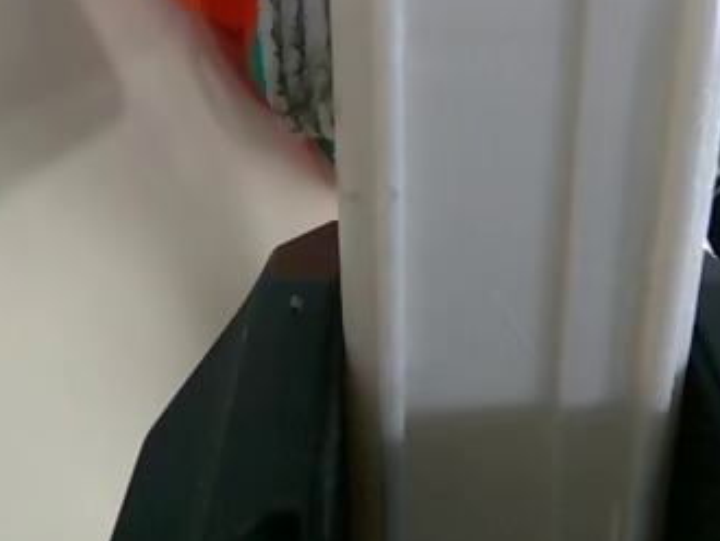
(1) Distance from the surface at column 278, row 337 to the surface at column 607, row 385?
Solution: Approx. 2.6 cm
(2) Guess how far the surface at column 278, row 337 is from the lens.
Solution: Approx. 7.0 cm
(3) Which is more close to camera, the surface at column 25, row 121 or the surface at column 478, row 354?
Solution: The surface at column 478, row 354
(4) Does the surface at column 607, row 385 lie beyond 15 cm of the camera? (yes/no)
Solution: No
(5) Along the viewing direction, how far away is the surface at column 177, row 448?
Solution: Approx. 6.3 cm
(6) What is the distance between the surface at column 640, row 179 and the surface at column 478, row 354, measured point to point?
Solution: Approx. 1.8 cm
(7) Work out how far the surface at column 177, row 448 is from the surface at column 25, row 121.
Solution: Approx. 23.5 cm
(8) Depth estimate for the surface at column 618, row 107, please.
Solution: Approx. 6.1 cm
